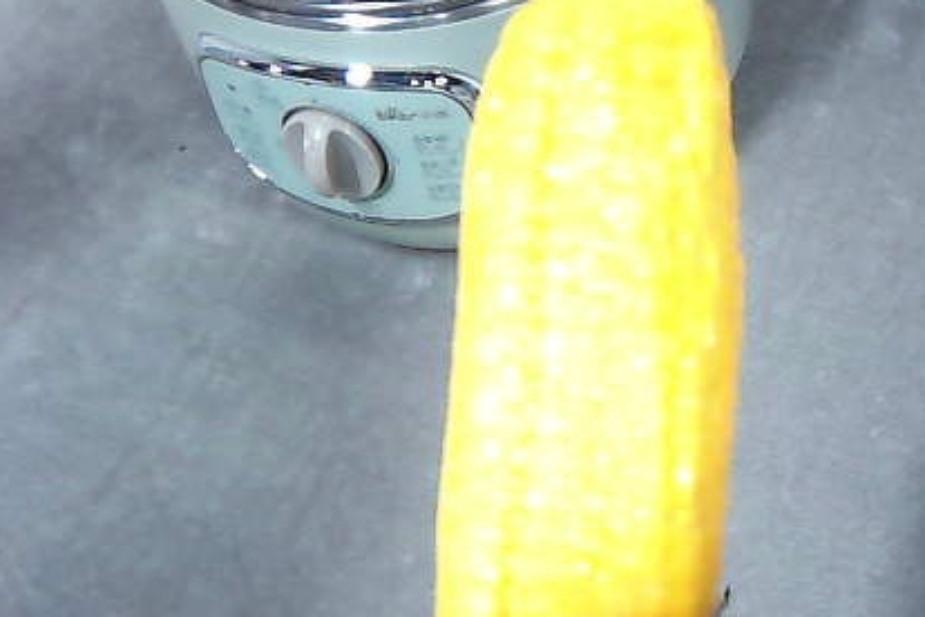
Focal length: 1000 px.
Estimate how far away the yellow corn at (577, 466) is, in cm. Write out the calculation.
Actual size ≈ 3.4 cm
Endpoints: (442, 458), (730, 477)
Size in the image = sqrt((730 - 442)^2 + (477 - 458)^2) = 289 px
Distance = focal length * actual size / size in the image = 1000 * 3.4 / 289 = 11.8 cm
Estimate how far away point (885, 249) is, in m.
0.424
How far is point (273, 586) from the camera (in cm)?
39.0
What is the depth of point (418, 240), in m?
0.421
